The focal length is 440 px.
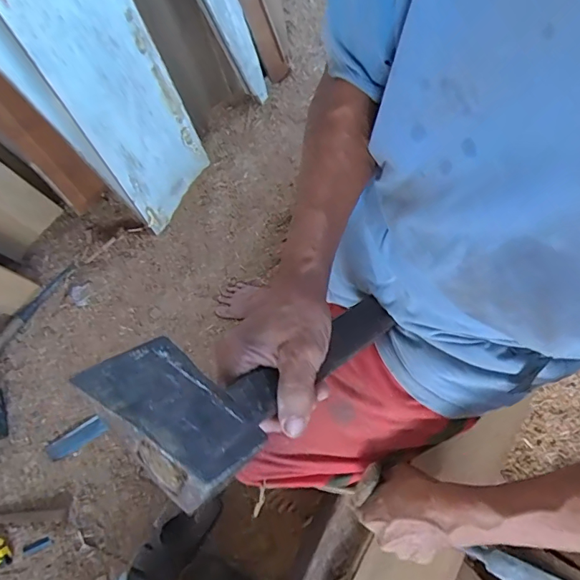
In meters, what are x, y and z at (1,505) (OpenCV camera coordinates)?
(-0.717, 0.534, 1.098)

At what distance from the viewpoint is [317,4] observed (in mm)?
1606

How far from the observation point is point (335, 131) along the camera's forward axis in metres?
0.37

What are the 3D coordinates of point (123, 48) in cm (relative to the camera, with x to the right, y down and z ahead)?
(-36.9, -53.5, 98.0)

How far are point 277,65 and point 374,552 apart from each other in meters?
1.40

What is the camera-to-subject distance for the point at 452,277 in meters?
0.36

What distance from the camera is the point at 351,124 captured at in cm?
37.3

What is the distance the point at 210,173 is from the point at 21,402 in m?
0.82

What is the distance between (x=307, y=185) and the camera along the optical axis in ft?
1.22

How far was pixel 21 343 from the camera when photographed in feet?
3.86

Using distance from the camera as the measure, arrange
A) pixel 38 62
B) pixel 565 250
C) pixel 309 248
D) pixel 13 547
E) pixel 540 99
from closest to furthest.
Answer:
pixel 540 99
pixel 565 250
pixel 309 248
pixel 38 62
pixel 13 547

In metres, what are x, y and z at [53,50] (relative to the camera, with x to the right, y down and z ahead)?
(-0.453, -0.458, 0.847)

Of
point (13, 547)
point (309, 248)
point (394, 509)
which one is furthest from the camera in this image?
point (13, 547)

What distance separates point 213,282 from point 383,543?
0.94 m

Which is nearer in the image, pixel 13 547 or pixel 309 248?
pixel 309 248

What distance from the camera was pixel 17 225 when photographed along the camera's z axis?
119.5 cm

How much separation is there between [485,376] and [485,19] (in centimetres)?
34.1

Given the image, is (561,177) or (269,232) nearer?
(561,177)

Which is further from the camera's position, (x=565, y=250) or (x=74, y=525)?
(x=74, y=525)

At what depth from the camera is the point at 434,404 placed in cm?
48.3

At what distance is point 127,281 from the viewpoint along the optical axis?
4.052 ft

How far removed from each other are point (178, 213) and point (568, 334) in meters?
1.15

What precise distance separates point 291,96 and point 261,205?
1.335 ft
